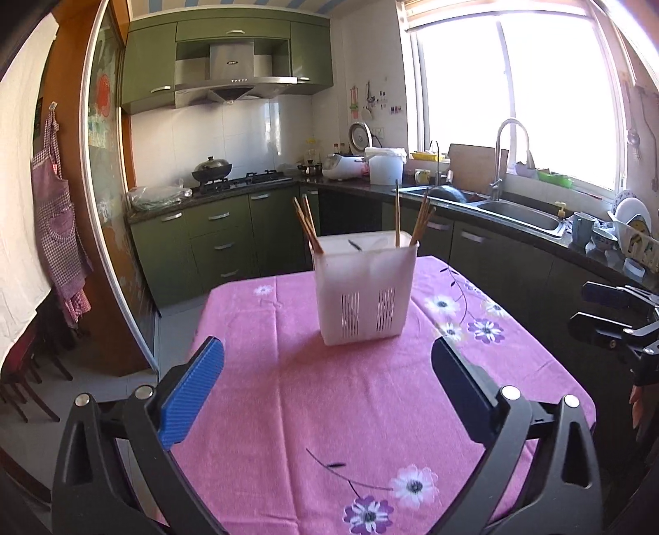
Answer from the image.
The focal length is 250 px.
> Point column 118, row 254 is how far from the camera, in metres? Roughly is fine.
1.04m.
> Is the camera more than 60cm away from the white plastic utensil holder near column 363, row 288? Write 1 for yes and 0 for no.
0
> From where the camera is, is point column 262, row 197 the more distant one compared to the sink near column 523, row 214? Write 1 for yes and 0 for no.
1
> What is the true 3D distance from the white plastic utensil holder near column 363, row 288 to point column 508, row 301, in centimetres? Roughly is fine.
70cm.
